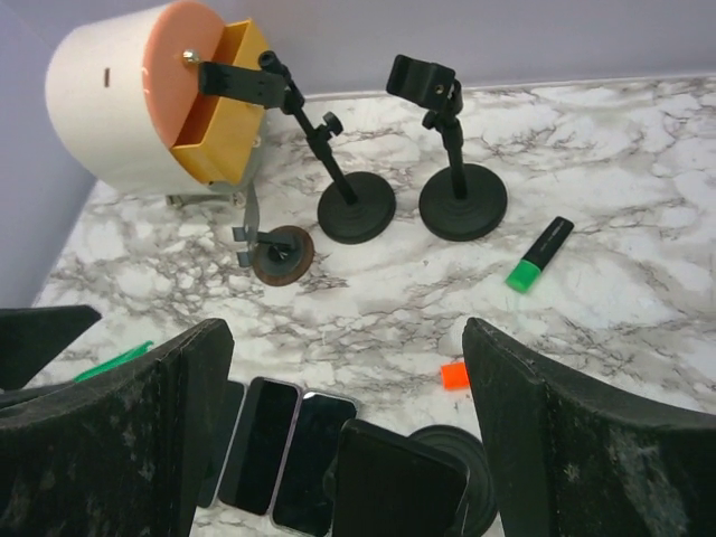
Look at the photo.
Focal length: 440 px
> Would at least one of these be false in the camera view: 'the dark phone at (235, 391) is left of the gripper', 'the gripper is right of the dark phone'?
no
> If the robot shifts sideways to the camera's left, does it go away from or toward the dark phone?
toward
